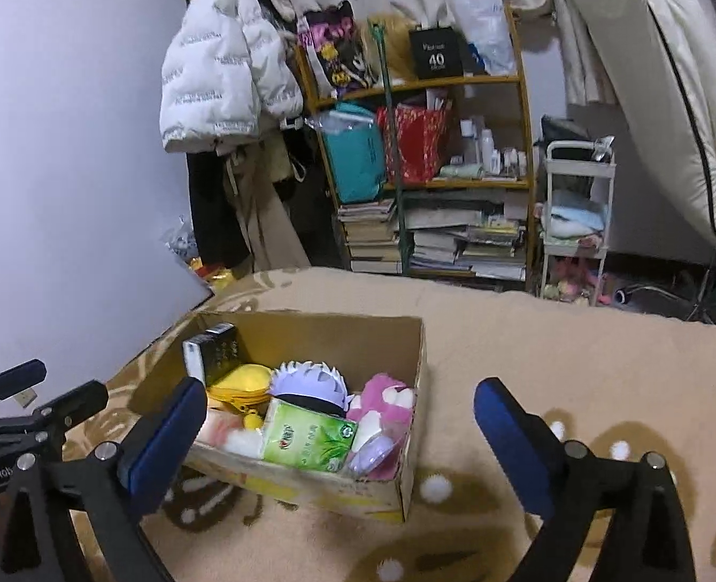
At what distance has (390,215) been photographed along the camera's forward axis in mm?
1094

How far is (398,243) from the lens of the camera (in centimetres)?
114.3

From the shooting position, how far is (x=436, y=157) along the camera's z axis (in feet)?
3.20

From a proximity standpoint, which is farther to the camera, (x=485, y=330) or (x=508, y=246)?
(x=508, y=246)

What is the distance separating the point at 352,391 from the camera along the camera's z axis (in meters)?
0.34

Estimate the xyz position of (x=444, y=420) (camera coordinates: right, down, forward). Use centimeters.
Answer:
(8.8, 13.0, 30.7)

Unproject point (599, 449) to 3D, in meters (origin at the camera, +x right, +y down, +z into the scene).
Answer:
(0.232, 0.150, 0.224)

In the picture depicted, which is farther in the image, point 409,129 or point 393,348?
point 409,129

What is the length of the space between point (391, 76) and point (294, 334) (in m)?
0.92

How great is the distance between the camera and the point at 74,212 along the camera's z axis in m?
0.81

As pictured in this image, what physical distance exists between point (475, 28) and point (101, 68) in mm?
1307

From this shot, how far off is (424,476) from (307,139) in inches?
48.45

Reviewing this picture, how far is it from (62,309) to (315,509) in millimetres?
1159

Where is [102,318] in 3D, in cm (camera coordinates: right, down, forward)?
(-95.3, 10.6, 96.2)

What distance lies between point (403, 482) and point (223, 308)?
48.8 cm

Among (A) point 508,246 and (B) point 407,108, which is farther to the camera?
(A) point 508,246

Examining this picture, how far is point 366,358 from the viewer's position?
30.6 centimetres

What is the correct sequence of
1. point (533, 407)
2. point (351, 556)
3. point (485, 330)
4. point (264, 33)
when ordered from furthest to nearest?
point (264, 33) → point (485, 330) → point (533, 407) → point (351, 556)

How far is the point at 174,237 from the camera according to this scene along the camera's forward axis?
1125mm

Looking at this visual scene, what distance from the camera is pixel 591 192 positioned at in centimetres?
85.6

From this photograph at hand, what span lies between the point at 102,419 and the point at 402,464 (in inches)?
18.41

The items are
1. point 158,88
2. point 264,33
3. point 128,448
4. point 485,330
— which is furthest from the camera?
point 158,88

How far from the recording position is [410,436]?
193mm
